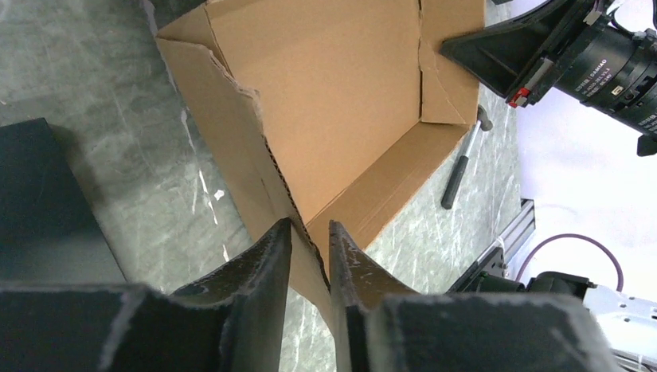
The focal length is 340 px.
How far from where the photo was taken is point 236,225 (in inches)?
10.27

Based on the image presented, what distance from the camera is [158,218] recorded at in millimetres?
222

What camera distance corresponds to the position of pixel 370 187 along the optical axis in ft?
1.05

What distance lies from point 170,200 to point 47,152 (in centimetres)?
7.6

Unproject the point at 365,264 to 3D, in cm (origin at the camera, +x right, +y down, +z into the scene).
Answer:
(1.0, 2.1, 9.4)

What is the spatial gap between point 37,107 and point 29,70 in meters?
0.02

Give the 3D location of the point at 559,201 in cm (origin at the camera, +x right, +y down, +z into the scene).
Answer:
(46.5, 3.1, 69.2)

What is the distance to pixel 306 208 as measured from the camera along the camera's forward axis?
296 mm

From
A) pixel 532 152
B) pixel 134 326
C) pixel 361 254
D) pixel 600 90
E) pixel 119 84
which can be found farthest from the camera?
pixel 532 152

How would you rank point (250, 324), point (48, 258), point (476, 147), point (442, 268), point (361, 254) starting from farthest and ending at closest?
point (476, 147) → point (442, 268) → point (48, 258) → point (361, 254) → point (250, 324)

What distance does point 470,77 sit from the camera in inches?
13.72

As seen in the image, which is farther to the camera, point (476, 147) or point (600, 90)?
point (476, 147)

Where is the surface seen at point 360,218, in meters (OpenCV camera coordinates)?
(0.027, 0.028, 0.293)

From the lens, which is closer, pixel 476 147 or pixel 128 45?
pixel 128 45

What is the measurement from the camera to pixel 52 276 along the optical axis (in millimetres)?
166

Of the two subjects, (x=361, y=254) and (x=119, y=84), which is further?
(x=119, y=84)

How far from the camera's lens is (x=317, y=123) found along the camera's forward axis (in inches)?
11.04

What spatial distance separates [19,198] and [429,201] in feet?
1.31

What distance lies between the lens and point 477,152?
0.54m

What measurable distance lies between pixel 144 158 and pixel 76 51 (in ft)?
0.22

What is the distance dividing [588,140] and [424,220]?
1.342 feet

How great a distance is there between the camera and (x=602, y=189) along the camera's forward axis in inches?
24.83

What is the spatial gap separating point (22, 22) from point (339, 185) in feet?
0.78
